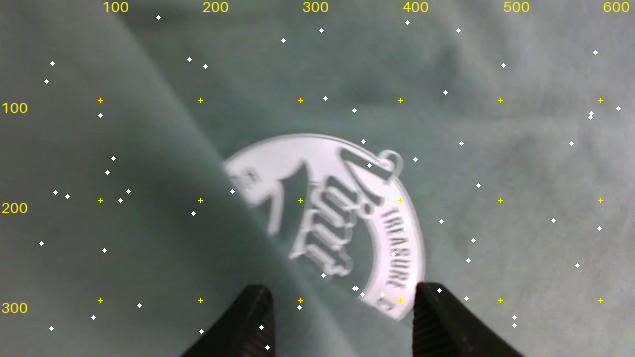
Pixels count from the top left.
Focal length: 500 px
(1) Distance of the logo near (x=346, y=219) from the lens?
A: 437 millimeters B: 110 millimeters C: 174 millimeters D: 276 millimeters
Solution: C: 174 millimeters
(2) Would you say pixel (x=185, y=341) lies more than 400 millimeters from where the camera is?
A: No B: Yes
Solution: A: No
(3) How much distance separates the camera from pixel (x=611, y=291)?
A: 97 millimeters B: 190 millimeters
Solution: B: 190 millimeters
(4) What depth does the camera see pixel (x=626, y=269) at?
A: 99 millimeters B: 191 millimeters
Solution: B: 191 millimeters
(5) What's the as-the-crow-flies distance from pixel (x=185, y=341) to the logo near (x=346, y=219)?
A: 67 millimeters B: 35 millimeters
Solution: A: 67 millimeters
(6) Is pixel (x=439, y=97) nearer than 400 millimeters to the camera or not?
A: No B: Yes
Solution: B: Yes
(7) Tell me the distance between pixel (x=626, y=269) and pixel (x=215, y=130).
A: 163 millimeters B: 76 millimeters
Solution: A: 163 millimeters
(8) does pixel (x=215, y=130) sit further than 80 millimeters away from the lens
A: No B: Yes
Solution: B: Yes
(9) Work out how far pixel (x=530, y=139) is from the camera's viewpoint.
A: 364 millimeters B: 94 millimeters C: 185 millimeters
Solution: C: 185 millimeters
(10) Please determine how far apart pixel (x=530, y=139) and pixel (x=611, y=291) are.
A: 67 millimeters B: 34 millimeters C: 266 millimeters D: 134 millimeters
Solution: A: 67 millimeters
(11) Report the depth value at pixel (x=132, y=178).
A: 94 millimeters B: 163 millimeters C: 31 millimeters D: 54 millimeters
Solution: B: 163 millimeters
